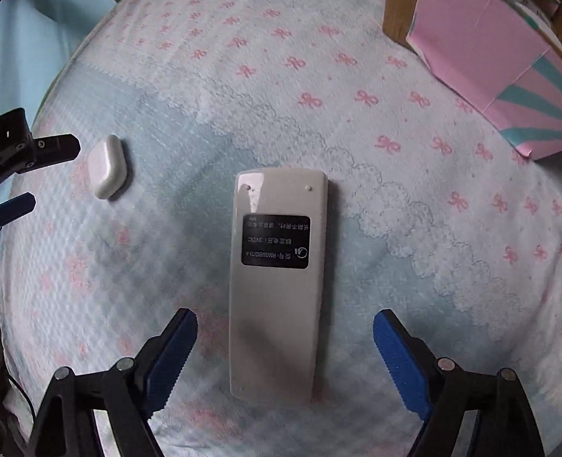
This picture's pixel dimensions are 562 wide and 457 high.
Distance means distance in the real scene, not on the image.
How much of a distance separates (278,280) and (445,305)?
0.356ft

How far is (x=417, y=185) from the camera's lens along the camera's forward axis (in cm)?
13.6

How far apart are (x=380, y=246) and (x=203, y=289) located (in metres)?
0.120

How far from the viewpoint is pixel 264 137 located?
0.522 ft

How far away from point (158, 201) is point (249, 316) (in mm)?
112

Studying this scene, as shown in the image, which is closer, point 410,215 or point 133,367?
point 133,367

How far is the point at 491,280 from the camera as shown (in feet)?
0.391

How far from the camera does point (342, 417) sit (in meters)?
0.134

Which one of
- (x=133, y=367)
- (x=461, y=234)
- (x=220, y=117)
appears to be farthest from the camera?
(x=220, y=117)

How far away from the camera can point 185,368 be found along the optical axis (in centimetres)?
16.3

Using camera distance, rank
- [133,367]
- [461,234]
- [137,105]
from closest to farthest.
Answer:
[133,367] < [461,234] < [137,105]

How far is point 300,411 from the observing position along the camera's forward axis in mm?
142

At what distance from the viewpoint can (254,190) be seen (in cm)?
14.2

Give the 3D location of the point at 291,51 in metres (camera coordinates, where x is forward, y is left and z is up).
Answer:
(0.158, -0.008, 0.138)

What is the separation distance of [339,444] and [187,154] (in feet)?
0.820

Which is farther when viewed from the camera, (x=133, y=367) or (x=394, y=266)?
(x=394, y=266)

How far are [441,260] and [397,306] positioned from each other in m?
0.041

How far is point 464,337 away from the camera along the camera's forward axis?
12.1 cm

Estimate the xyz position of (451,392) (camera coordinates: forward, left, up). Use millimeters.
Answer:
(45, -48, -45)

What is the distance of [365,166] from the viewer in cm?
14.4

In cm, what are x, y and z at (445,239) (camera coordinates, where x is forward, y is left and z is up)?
(13.0, -10.3, -0.5)

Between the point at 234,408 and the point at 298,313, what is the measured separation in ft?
0.339

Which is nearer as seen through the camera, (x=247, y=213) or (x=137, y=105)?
(x=247, y=213)
